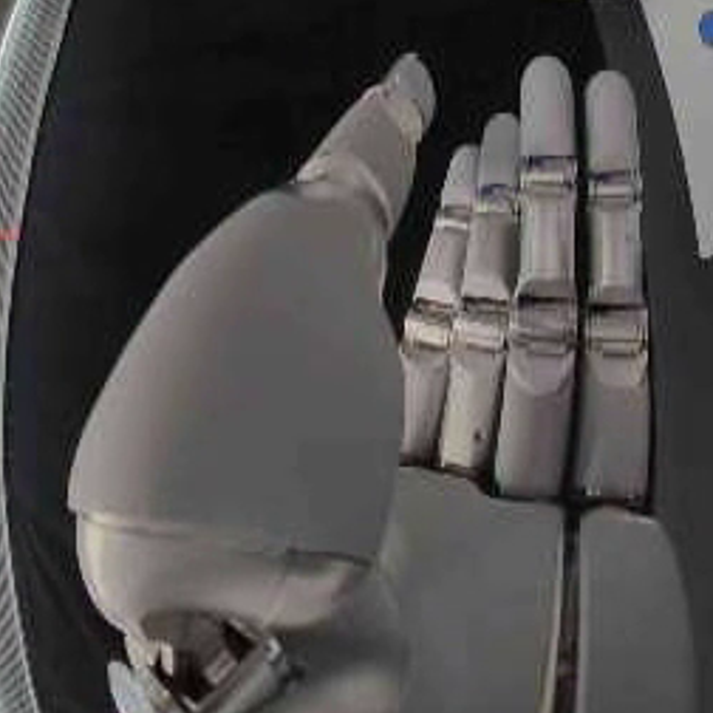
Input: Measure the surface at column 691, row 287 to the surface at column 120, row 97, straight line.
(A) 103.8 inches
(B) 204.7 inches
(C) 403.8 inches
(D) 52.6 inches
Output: (D) 52.6 inches
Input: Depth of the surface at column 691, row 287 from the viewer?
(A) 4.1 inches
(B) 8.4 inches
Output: (B) 8.4 inches
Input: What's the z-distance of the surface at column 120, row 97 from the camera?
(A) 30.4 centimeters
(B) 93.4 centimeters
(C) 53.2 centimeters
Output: (B) 93.4 centimeters
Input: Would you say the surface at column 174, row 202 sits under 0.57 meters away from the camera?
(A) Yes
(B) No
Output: (B) No
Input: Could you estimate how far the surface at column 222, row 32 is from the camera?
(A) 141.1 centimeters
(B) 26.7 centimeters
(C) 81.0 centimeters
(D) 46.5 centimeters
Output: (C) 81.0 centimeters
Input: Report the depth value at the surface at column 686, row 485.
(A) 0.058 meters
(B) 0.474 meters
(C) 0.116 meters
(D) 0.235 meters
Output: (D) 0.235 meters
